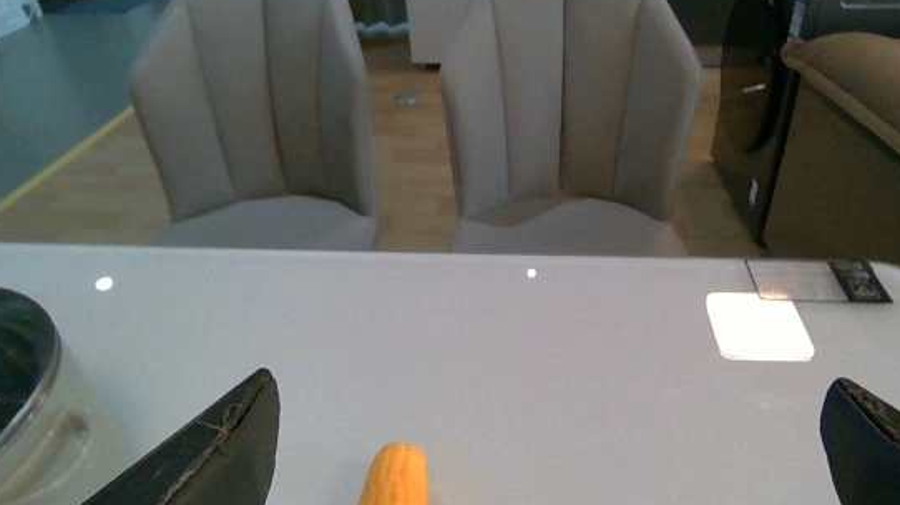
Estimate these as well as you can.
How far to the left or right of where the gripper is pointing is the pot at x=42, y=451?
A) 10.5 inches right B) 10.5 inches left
B
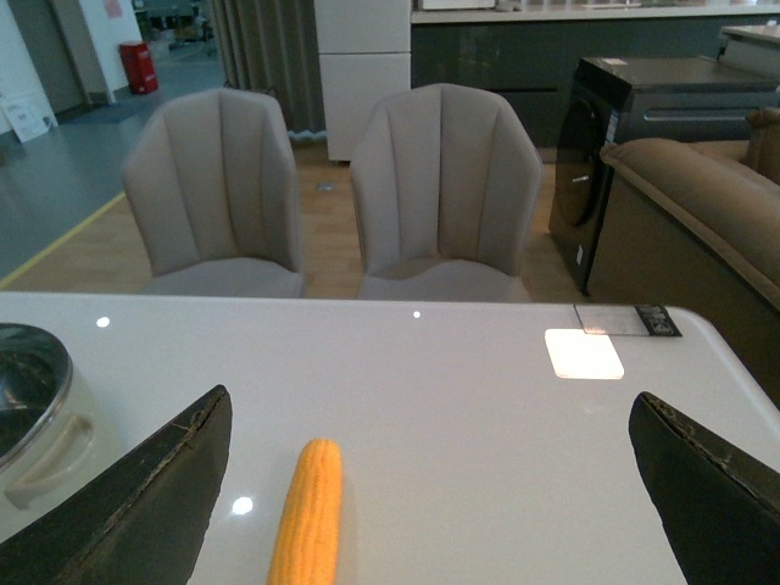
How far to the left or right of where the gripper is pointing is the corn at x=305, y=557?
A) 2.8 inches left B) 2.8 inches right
A
